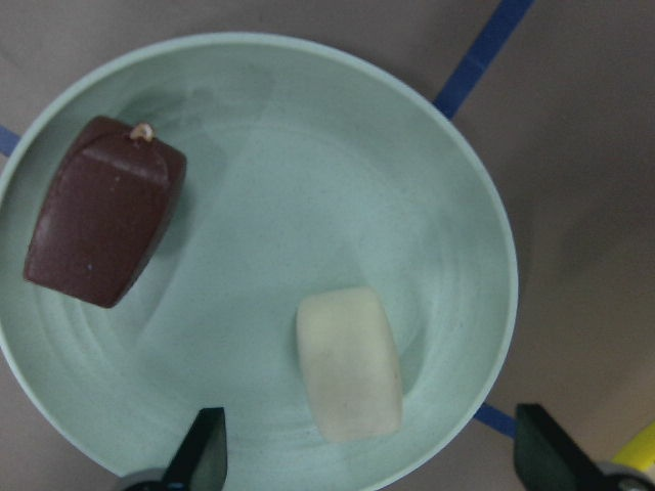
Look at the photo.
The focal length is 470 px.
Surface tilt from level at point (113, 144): 53 deg
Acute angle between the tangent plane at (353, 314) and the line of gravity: 26 deg
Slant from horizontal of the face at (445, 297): 26 deg
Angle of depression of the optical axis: 70 deg
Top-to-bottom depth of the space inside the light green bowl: 1 in
